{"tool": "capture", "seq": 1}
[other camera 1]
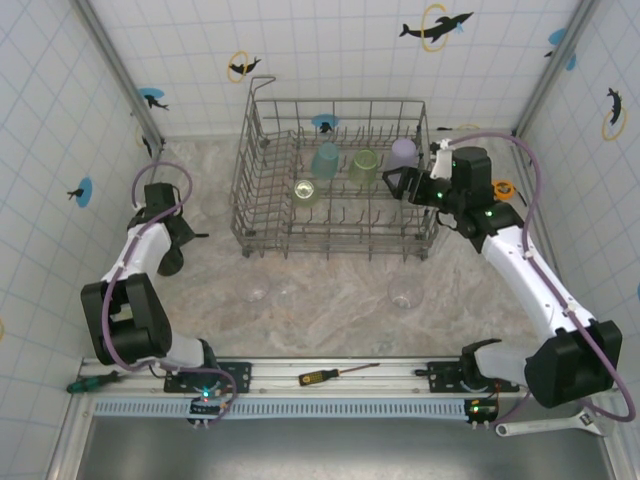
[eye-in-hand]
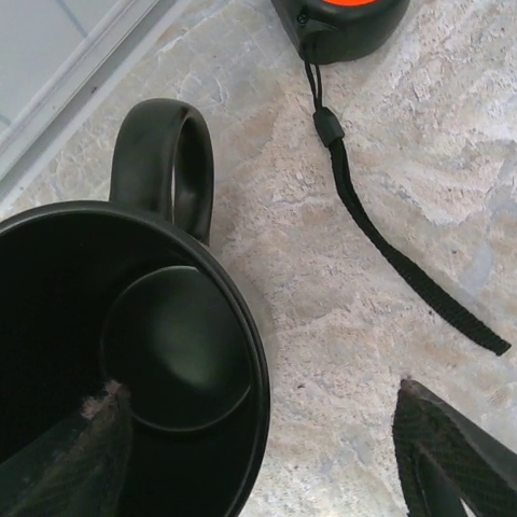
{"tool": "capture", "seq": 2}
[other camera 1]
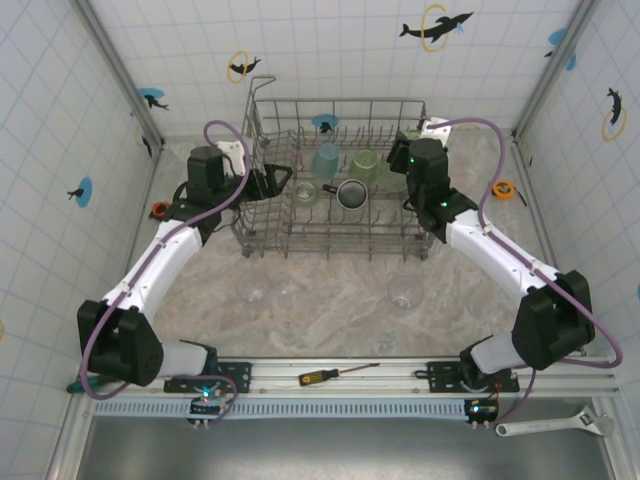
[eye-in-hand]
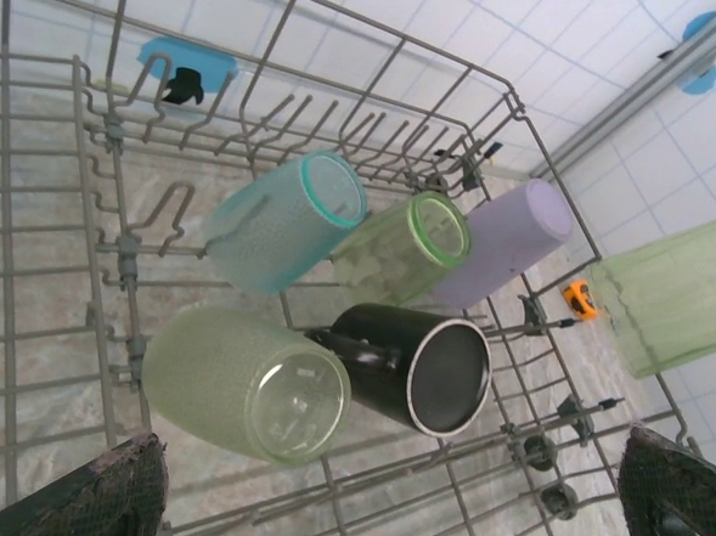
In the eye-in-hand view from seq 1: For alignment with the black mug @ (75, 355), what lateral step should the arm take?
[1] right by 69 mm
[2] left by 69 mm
[2]
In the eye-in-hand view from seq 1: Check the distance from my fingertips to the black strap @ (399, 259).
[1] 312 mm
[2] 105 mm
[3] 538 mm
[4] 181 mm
[2]
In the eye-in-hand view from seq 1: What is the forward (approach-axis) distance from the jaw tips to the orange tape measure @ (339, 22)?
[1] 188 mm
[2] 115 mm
[2]
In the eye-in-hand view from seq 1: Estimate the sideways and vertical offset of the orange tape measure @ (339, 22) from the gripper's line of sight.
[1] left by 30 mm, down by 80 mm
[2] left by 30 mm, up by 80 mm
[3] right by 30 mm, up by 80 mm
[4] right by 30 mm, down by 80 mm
[3]
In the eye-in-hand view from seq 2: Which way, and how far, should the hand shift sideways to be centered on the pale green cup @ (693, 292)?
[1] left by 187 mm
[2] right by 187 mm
[2]
